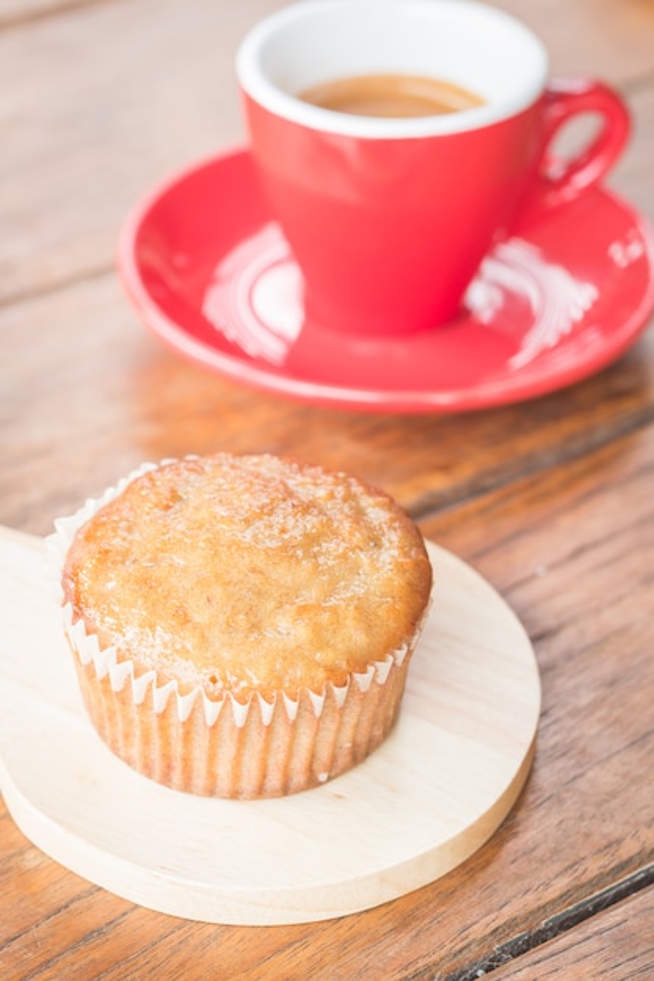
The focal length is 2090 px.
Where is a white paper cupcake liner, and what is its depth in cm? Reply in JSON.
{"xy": [223, 721], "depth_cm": 37.8}
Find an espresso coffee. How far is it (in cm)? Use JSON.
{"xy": [391, 96], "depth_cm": 51.2}
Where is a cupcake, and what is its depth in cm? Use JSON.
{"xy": [242, 619], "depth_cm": 37.6}
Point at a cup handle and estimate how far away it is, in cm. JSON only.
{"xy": [587, 159], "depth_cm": 51.0}
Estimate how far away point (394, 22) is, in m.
0.514
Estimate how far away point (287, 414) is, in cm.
48.1
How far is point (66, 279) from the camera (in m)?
0.518
